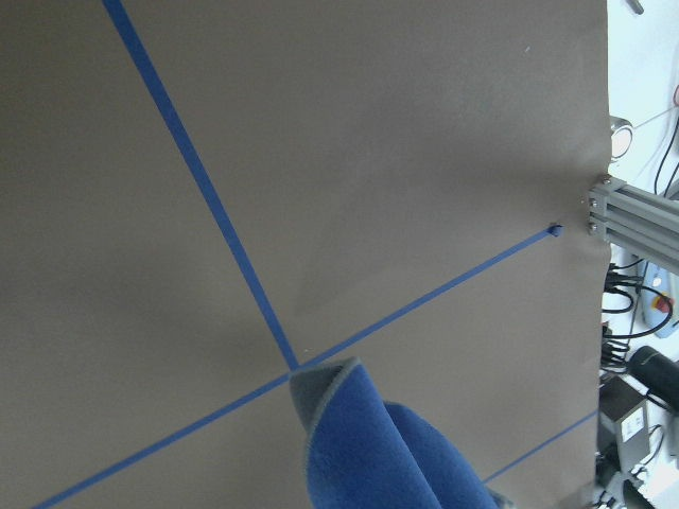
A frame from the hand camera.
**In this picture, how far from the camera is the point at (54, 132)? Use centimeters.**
32.0 centimetres.

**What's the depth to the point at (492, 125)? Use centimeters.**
46.1 centimetres.

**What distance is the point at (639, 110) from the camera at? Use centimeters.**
68.1 centimetres.

